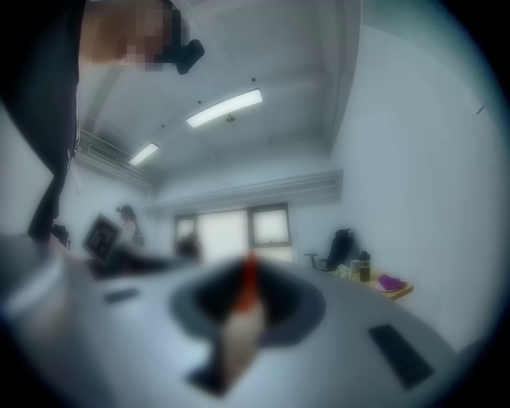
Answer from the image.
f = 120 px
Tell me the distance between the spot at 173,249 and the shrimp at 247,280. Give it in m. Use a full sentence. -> The distance of the spot at 173,249 from the shrimp at 247,280 is about 4.39 m.
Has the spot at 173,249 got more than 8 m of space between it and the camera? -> no
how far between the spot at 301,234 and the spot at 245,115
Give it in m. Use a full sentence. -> Measured in 3D, the distance from the spot at 301,234 to the spot at 245,115 is 2.64 m.
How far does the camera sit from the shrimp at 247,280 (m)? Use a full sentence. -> The shrimp at 247,280 lies at roughly 0.10 m from the camera.
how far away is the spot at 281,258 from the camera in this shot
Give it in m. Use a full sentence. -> The picture puts the spot at 281,258 at a depth of 2.48 m.
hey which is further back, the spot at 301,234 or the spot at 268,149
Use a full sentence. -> Measured from the camera, the farther of the spot at 301,234 and the spot at 268,149 is the spot at 268,149.
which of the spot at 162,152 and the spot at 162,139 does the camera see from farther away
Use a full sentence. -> Measured from the camera, the farther of the spot at 162,152 and the spot at 162,139 is the spot at 162,152.
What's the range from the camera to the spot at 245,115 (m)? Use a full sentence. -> The distance between the camera and the spot at 245,115 comes out to 2.16 m.
